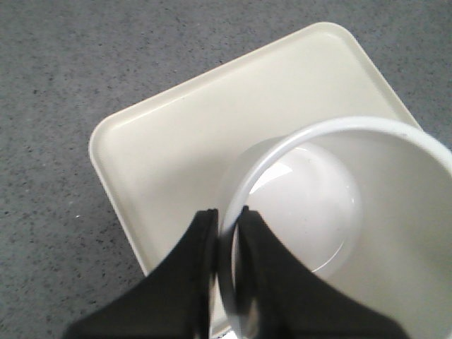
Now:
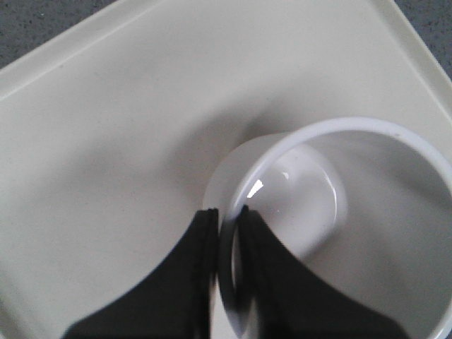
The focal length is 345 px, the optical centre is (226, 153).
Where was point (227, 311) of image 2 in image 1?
on the gripper
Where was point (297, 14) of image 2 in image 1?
[322, 80]
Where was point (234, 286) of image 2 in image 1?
on the gripper
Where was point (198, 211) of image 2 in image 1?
on the gripper
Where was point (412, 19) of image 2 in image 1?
[395, 88]
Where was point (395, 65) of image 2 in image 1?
[383, 114]
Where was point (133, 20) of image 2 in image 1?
[225, 76]
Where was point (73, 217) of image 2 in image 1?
[181, 182]
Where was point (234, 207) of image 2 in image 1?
moved
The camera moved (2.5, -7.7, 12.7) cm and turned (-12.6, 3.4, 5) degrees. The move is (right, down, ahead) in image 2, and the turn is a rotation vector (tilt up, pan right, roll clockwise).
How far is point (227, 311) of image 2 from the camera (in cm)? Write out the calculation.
Same point in image 1: it moves with the camera, so can't triangulate
Depth by eye ≈ 11.1 cm
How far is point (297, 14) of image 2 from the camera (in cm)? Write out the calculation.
Same point in image 1: (322, 80)
Lens distortion: small
With the camera's turn undone = (322, 80) rotated by (12.6, -3.4, -5) degrees = (296, -11)
Parallax in y = -11 − 14 = -25 px
Pixels from centre = -11 − 153 = -164 px
Depth = (focal length × move down − pixels from centre × move ahead) / parallax = (345 × (-7.7) − (-164) × 12.7) / (-25) = (-2656.5 − (-2082.8)) / (-25) = -573.7 / (-25) = 22.9 cm
